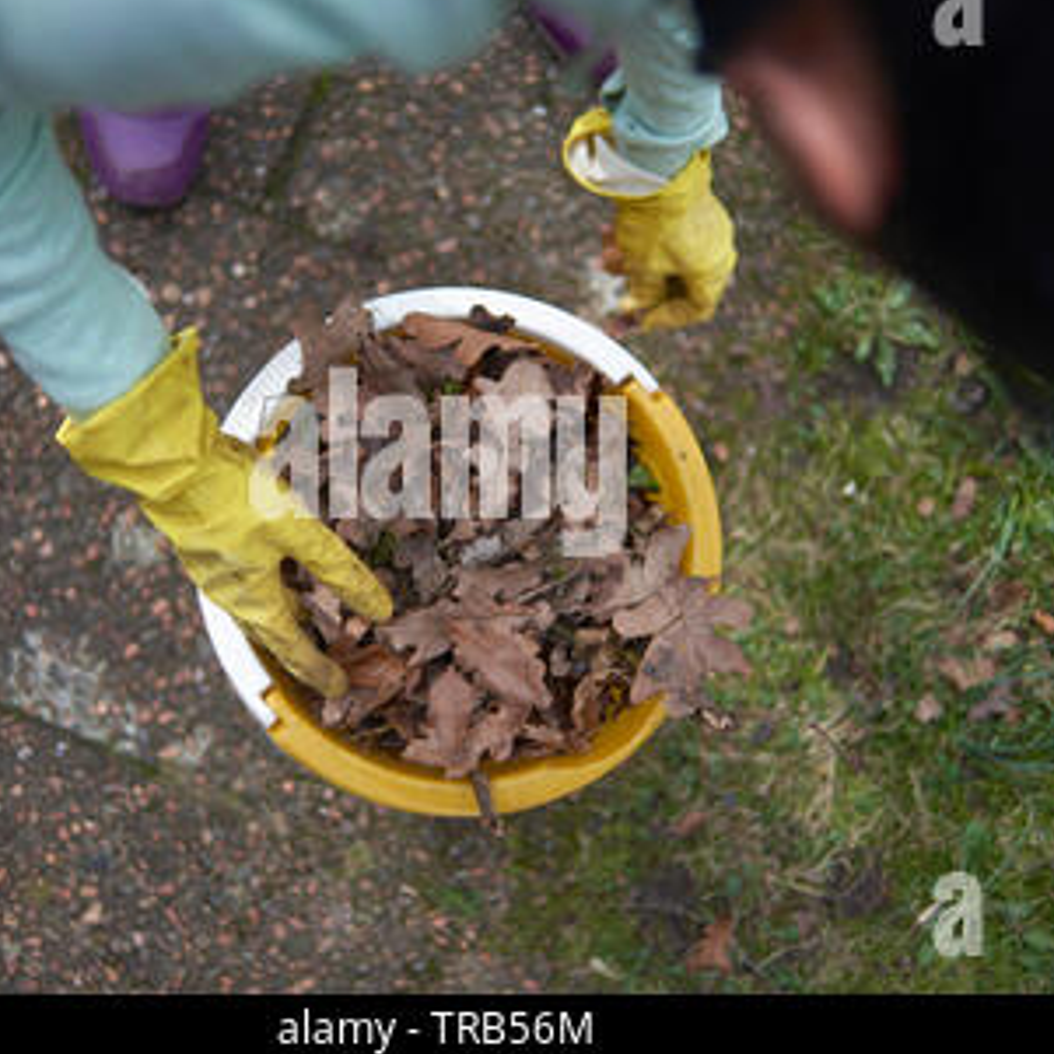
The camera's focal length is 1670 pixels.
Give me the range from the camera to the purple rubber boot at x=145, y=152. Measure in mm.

I'd estimate 1132 mm.

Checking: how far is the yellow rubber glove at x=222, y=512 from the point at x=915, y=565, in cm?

Around 54.0 cm, point to point.

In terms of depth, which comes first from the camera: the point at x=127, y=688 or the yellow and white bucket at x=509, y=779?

It's the yellow and white bucket at x=509, y=779.

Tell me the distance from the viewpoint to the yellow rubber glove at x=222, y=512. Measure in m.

The depth is 0.920 m.

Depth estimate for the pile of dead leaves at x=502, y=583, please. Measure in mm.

About 972 mm.

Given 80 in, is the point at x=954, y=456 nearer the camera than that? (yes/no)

Yes

